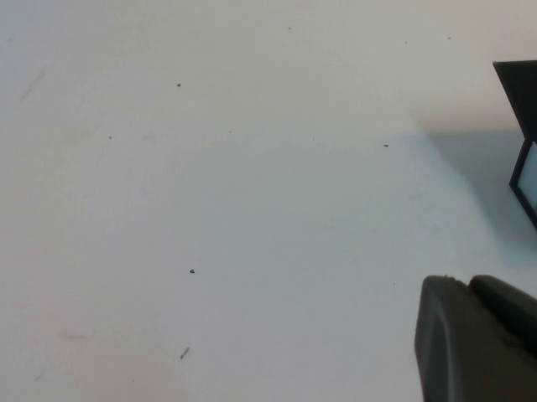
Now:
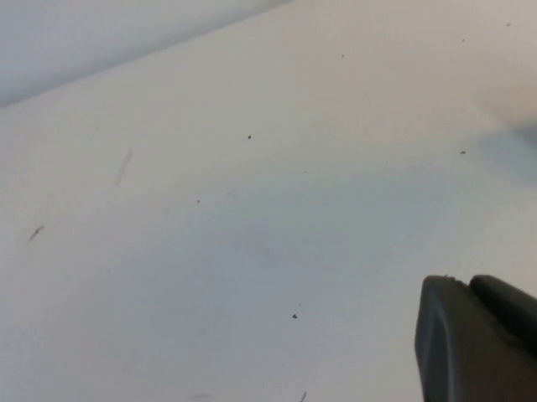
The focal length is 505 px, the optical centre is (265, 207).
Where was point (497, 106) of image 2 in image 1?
[423, 111]
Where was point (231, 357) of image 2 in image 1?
[116, 302]
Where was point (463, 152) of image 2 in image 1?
[386, 146]
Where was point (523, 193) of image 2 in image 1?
[432, 194]
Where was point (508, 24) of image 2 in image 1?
[448, 38]
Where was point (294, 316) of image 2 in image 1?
[191, 271]
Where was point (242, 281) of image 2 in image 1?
[144, 228]
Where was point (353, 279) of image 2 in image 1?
[259, 245]
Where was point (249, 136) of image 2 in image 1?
[179, 84]
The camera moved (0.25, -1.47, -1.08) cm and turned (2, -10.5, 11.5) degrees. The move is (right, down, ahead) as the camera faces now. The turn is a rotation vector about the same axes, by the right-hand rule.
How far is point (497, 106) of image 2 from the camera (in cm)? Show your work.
Same point in image 1: (423, 111)
Lens distortion: small
With the camera's turn undone = (423, 111) rotated by (-2, 10.5, -11.5) degrees = (507, 81)
Shift in y = 81 - 106 = -25 px
Pixels from centre = 81 - 207 = -126 px
Depth = (focal length × move down - pixels from centre × move ahead) / shift = (505 × (-1.47) - (-126) × (-1.08)) / (-25) = (-742.35 - 136.08) / (-25) = -878.43 / (-25) = 35.1 cm
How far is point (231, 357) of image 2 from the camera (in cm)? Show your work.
Same point in image 1: (116, 302)
Lens distortion: small
With the camera's turn undone = (116, 302) rotated by (-2, 10.5, -11.5) degrees = (234, 335)
Shift in y = 335 - 357 = -22 px
Pixels from centre = 335 - 207 = 128 px
Depth = (focal length × move down - pixels from centre × move ahead) / shift = (505 × (-1.47) - 128 × (-1.08)) / (-22) = (-742.35 - (-138.24)) / (-22) = -604.11 / (-22) = 27.5 cm
